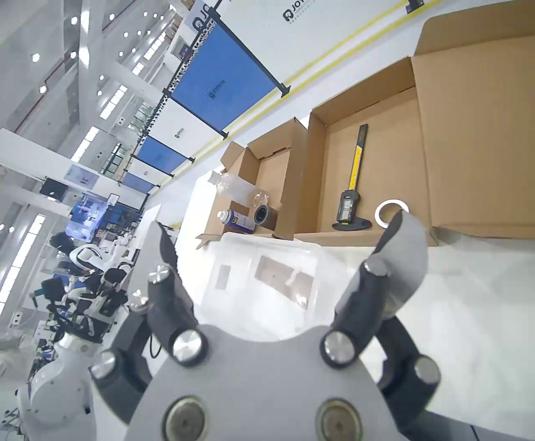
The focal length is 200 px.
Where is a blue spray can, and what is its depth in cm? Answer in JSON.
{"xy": [245, 224], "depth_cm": 54.8}
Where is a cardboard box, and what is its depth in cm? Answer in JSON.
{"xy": [450, 114], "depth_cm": 25.3}
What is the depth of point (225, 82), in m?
2.588
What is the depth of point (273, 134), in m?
0.575
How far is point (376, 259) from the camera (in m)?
0.081
